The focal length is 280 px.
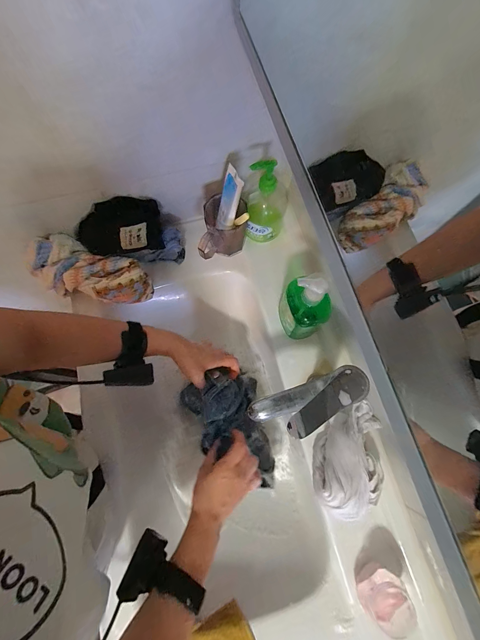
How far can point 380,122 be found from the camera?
0.474 m

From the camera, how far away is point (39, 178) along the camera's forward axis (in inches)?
16.61

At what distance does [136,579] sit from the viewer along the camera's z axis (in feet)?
1.116

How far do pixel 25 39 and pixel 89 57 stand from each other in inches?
2.20

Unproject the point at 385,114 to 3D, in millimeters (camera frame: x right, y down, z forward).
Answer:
(245, -344, 463)

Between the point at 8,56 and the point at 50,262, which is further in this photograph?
the point at 50,262

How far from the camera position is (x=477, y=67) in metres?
0.427

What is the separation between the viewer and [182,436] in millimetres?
566

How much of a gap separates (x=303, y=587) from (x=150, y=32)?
759mm

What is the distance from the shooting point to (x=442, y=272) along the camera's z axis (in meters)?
0.437

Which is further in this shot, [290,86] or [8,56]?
[290,86]

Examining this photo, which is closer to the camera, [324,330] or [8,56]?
[8,56]

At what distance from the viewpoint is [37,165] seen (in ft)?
1.325

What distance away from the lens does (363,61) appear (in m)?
0.371

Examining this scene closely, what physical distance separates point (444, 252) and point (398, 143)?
0.853 ft

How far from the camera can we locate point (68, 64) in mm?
298

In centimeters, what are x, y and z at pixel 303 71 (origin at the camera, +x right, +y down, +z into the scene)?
(8.5, -33.2, 36.8)

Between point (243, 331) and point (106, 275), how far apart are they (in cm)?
29.7

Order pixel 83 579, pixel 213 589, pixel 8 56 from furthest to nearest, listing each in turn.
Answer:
pixel 213 589 → pixel 8 56 → pixel 83 579

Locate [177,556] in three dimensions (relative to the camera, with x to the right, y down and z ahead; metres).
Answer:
(-0.079, 0.300, 0.350)

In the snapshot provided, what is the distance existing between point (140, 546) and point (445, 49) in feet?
2.621

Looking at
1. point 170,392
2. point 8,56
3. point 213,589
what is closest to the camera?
point 8,56

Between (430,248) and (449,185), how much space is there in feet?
1.398
